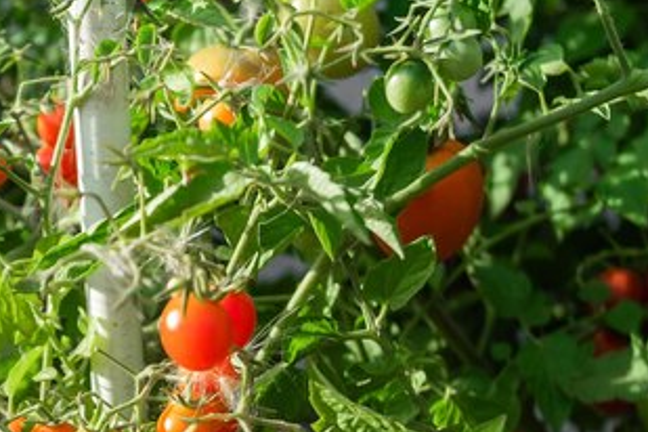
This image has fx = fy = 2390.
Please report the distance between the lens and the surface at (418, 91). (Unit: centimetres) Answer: 89.8 cm.
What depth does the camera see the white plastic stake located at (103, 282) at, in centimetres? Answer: Roughly 92.9 cm.
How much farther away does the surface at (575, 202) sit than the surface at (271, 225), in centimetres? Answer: Roughly 30.4 cm.
